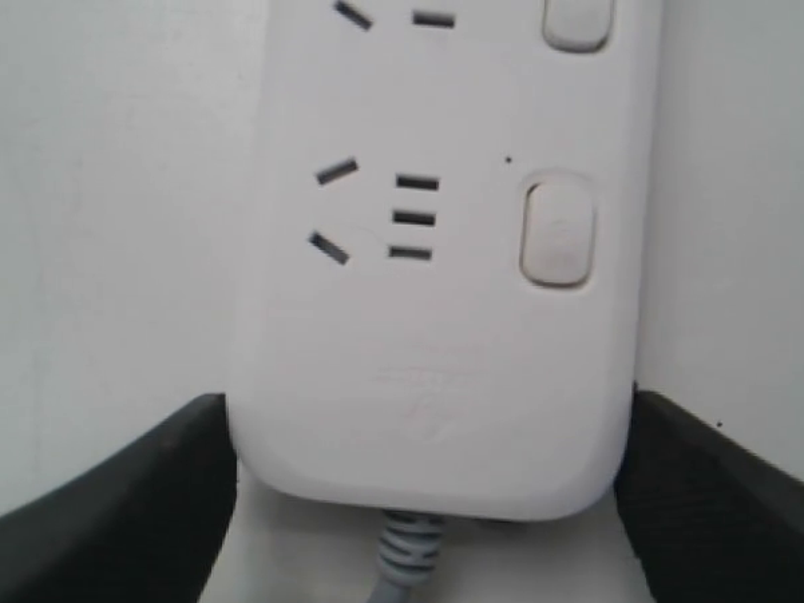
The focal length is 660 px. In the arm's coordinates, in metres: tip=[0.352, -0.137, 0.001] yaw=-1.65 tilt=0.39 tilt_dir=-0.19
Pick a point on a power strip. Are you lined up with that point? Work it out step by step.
Power strip: at (440, 334)
Where the gripper would land: (432, 466)
Error right in the image ≈ 0.001 m
Error up in the image ≈ 0.024 m
Image right, in the arm's axes = (cos(yaw), sin(yaw)) = (cos(-1.65), sin(-1.65)) = (-0.079, -0.997)
Image up, in the arm's axes = (-sin(yaw), cos(yaw)) = (0.997, -0.079)
Move = error right × image right + error up × image up = 0.001 × (-0.079, -0.997) + 0.024 × (0.997, -0.079) = (0.024, -0.003) m
Target = tip + move = (0.352, -0.137) + (0.024, -0.003) = (0.376, -0.140) m
Length of the move = √(0.024² + (-0.003)²) = 0.024 m
Lined up (within 0.02 m)? 0.024 ≥ 0.02, so no
